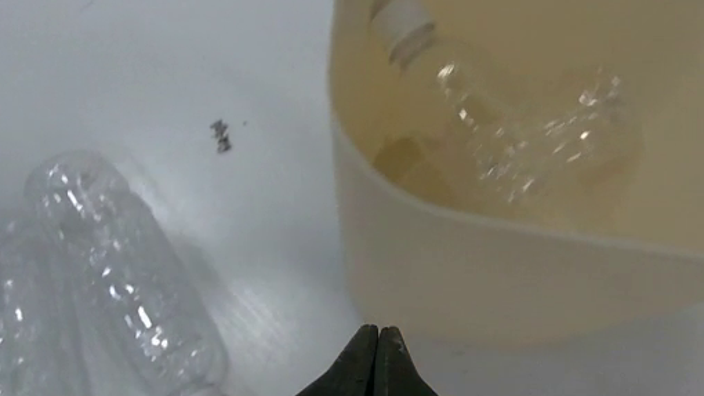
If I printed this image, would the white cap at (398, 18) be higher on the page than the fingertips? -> Yes
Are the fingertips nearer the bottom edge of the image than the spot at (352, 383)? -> No
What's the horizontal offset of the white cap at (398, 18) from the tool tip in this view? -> Right by 3 millimeters
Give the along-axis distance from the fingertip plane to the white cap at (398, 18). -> 214 millimeters
